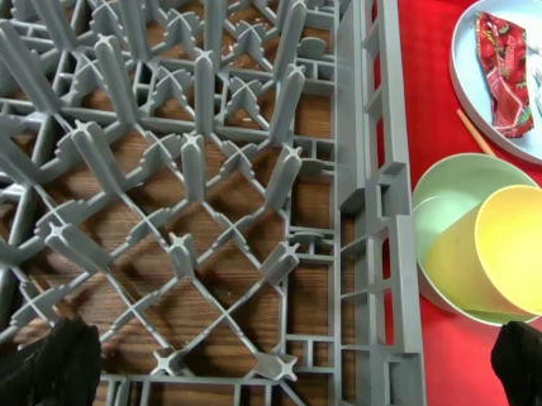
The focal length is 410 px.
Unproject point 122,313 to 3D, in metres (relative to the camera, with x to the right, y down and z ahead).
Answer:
(-0.092, 0.069, 0.264)

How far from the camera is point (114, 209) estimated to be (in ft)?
0.931

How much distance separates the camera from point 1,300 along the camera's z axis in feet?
0.805

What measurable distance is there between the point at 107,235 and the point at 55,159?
0.059 m

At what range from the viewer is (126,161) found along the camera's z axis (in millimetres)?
298

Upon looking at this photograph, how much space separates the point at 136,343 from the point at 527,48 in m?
0.426

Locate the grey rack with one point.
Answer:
(362,223)

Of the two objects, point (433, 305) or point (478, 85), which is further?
point (478, 85)

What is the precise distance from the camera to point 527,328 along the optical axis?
0.081 m

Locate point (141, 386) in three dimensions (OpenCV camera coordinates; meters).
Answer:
(-0.075, 0.106, 0.244)

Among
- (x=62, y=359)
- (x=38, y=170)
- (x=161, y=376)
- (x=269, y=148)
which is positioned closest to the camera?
(x=62, y=359)

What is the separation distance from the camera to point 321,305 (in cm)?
28.3

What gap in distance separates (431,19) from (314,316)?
0.301 m

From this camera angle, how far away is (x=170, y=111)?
1.015 feet

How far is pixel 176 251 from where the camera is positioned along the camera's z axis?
0.635 feet

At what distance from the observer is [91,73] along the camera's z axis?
0.287 meters

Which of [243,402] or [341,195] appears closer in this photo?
[243,402]

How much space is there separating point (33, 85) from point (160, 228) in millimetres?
115
